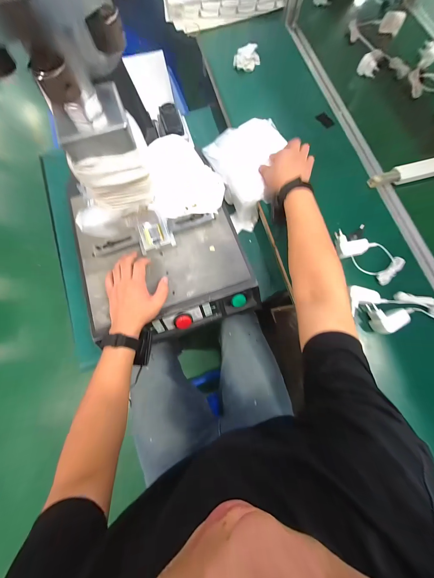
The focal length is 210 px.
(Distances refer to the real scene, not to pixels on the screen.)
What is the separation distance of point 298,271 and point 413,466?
0.271 m

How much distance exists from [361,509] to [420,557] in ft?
0.114

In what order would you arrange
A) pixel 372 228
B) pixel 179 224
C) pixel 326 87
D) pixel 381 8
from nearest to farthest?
1. pixel 179 224
2. pixel 372 228
3. pixel 326 87
4. pixel 381 8

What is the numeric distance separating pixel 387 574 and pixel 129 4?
6.293 feet

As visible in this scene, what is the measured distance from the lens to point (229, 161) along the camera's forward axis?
22.09 inches

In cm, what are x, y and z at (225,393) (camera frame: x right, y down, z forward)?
(2.4, 30.5, 59.9)

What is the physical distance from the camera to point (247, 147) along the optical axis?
0.559 meters

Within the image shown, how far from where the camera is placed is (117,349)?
373mm

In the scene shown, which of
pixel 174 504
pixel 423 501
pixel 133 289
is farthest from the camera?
pixel 133 289

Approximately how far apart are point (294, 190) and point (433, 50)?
29.71 inches

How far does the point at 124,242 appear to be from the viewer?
0.472 meters

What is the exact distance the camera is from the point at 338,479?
183 millimetres

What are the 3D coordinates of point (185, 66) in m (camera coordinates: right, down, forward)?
(-0.195, -1.361, 1.260)

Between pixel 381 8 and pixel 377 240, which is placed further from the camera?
pixel 381 8

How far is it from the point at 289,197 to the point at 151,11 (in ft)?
4.890

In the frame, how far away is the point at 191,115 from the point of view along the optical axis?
70.1 centimetres

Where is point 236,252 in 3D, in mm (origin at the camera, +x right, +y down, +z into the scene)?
(45, -87, 483)

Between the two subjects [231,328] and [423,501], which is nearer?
[423,501]

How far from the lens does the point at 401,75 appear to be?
0.639 meters

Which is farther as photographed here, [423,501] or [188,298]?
[188,298]

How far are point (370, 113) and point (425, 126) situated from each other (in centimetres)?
18.8

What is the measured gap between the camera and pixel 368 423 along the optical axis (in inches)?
8.00

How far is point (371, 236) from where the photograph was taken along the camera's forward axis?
52.9cm
